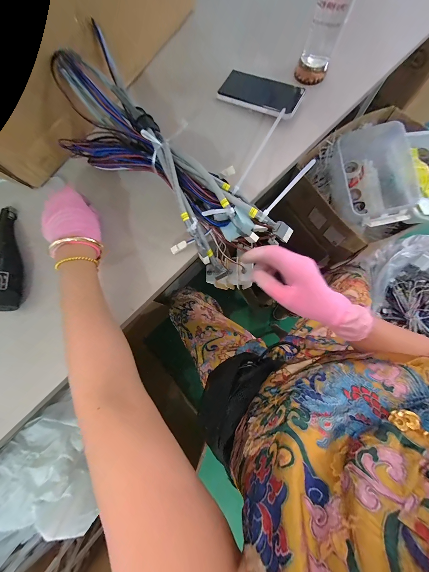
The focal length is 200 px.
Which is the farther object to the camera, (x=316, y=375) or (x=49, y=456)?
(x=49, y=456)

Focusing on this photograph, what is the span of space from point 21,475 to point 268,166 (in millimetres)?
788

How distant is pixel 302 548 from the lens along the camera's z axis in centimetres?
11.8

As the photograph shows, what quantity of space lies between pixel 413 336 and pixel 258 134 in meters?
0.442

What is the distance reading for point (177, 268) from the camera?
0.350 metres

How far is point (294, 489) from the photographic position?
0.147m

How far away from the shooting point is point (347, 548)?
0.401 feet

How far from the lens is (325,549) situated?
0.124m

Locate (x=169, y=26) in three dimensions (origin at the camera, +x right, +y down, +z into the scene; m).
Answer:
(-0.094, -0.547, 0.432)

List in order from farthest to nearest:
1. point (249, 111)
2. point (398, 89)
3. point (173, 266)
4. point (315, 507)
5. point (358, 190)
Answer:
point (398, 89)
point (358, 190)
point (249, 111)
point (173, 266)
point (315, 507)

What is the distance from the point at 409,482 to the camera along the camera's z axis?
13.6 centimetres

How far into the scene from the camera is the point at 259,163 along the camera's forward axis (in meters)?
0.383

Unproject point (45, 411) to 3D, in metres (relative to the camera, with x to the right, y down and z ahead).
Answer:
(-0.363, 0.269, 0.440)

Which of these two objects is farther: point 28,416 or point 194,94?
point 194,94

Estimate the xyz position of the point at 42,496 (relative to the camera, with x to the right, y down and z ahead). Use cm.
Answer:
(-36.3, 44.3, 43.1)

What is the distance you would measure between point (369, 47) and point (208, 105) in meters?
1.427

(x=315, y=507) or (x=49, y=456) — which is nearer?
(x=315, y=507)

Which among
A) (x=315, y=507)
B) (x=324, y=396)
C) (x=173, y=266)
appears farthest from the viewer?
(x=173, y=266)

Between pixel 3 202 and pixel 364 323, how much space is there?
64.5 cm

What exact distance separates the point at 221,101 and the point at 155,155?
0.214m

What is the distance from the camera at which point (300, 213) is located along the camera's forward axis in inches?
32.57

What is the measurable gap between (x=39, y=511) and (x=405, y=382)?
0.722 m

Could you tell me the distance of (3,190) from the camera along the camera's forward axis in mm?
383
